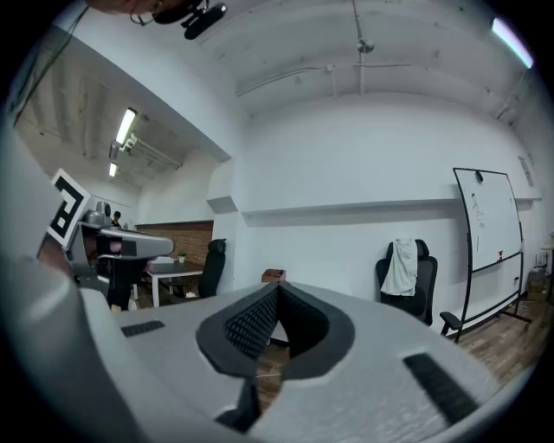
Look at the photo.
From the camera's viewpoint, is the wooden box closer in than the surface at x=176, y=161? Yes or no? Yes.
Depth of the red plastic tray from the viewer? I don't see the red plastic tray anywhere in the frame.
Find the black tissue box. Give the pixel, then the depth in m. No black tissue box in view, so I can't say.
